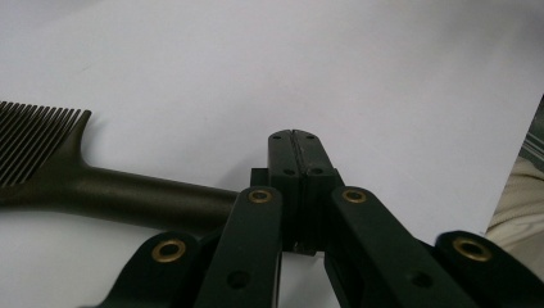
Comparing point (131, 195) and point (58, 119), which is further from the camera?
point (58, 119)

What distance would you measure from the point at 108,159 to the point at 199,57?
0.239ft

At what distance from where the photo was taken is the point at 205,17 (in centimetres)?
17.0

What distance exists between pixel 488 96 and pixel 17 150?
0.251 meters

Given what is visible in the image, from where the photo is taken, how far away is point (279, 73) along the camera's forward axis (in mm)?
158

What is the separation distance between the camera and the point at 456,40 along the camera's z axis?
0.642ft

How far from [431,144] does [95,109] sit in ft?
0.567

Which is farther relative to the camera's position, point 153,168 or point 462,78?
point 462,78

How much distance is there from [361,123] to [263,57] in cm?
6.7

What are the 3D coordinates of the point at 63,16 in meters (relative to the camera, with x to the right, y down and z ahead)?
(-0.117, -0.077, 0.155)

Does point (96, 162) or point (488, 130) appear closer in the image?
point (96, 162)

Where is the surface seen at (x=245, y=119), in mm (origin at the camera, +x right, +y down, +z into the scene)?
(-13, -17, 141)

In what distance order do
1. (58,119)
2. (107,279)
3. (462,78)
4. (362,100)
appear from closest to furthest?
(107,279) → (58,119) → (362,100) → (462,78)

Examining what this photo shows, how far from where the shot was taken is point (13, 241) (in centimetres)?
10.3

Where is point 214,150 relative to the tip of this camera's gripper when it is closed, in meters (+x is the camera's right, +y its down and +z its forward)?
(-0.037, -0.004, 0.019)

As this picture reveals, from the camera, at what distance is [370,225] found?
0.062m

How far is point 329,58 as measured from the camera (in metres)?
0.169

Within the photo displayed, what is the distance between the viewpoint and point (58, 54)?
0.143m

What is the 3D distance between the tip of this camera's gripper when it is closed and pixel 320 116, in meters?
0.046

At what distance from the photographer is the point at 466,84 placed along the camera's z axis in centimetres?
17.7

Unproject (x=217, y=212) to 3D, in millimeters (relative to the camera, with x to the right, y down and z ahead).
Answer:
(-18, 19, 89)

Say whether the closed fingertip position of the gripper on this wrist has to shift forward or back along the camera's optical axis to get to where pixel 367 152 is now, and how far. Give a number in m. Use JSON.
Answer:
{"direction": "forward", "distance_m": 0.031}

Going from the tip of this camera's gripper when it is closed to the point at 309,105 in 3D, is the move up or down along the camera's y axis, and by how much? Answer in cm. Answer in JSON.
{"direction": "up", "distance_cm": 2.8}

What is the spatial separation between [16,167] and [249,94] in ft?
0.342

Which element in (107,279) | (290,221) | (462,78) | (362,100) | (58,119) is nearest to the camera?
(290,221)

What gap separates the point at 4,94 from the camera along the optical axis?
5.06 inches

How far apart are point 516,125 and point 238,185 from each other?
6.75 inches
